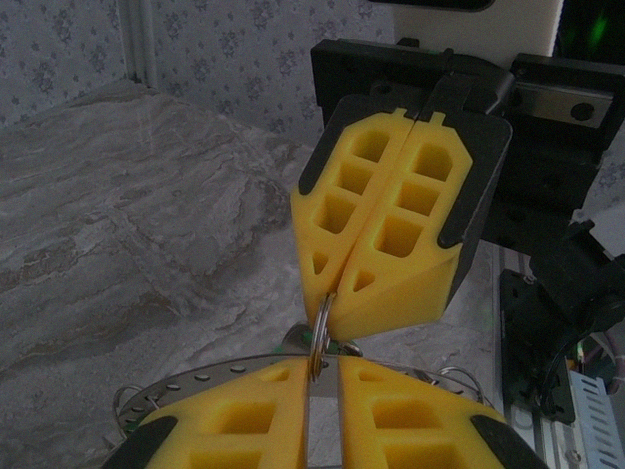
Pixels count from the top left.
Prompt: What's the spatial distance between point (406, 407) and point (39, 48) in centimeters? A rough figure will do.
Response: 74

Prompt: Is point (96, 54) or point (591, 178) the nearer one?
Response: point (591, 178)

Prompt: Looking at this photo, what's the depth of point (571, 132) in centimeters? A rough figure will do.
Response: 12

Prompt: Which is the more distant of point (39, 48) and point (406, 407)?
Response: point (39, 48)

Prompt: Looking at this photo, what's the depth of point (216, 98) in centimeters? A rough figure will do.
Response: 78

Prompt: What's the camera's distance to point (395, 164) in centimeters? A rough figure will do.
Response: 11

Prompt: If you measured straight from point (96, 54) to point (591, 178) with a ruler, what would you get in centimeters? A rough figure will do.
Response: 80

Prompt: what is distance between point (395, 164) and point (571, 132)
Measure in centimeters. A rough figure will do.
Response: 6

